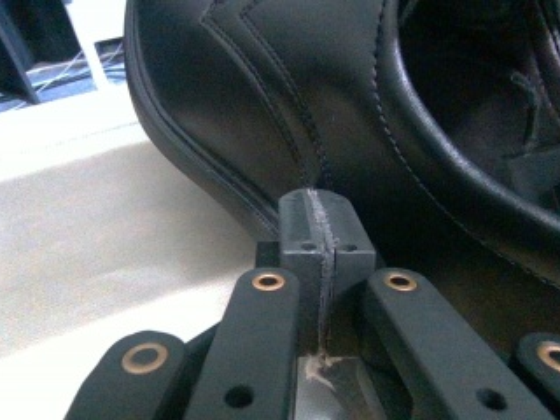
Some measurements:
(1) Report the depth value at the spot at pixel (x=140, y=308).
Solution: 17.1 cm
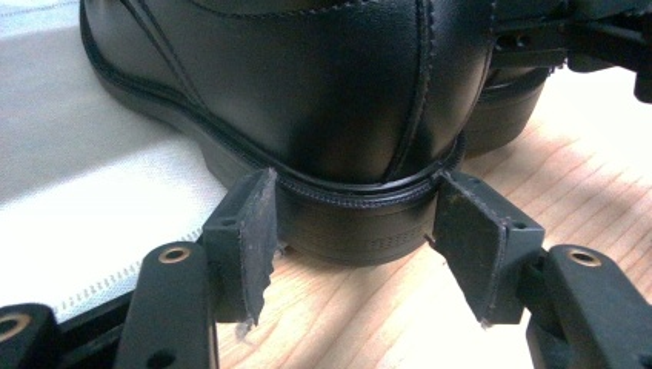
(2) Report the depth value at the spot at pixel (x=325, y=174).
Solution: 9.1 cm
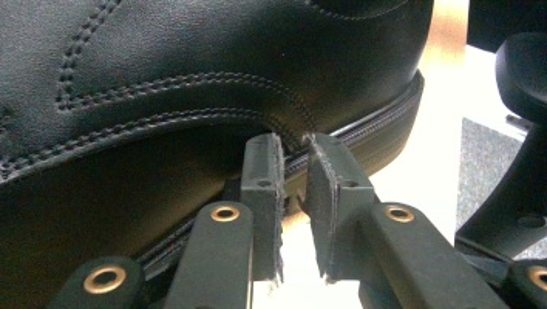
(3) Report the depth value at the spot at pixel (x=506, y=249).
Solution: 34.4 cm
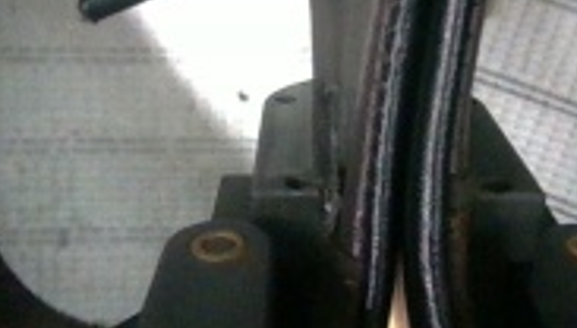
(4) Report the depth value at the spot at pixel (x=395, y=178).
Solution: 7.1 cm
